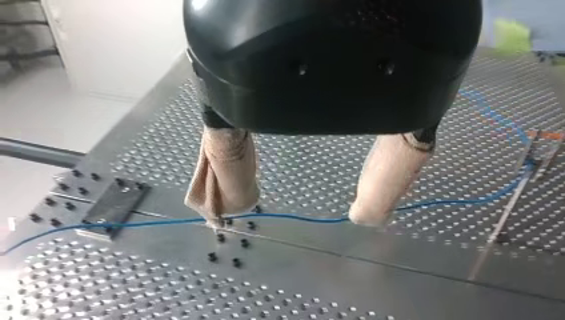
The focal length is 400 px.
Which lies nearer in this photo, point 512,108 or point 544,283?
point 544,283

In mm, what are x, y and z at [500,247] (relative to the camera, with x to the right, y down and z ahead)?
(267, 94, 509)

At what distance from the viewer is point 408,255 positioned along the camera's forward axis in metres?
0.495

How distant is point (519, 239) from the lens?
0.519 metres

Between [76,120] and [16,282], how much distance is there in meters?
1.558

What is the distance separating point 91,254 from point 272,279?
219 mm

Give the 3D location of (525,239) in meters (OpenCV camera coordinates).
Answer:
(0.305, 0.085, 0.519)

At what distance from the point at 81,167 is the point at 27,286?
0.201 meters

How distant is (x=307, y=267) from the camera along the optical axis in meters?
0.477

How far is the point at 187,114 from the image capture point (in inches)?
28.20

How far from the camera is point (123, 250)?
1.604 feet

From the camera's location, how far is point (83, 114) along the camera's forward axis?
186.9 centimetres

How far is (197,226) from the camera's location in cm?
52.0

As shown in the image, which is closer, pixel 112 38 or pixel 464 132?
pixel 464 132

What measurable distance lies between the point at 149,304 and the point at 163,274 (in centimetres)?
3.8

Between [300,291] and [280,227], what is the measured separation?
97mm

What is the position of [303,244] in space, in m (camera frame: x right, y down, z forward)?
(0.020, 0.089, 0.502)

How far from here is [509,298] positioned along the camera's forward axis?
1.487 ft

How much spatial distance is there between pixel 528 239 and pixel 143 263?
47.9cm

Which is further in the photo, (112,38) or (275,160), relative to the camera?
(112,38)

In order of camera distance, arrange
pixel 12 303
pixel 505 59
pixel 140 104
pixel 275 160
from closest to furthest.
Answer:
pixel 12 303
pixel 275 160
pixel 140 104
pixel 505 59

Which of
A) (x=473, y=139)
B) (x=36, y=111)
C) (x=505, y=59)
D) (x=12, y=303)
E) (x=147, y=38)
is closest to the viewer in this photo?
(x=12, y=303)

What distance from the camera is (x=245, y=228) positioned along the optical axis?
519 millimetres
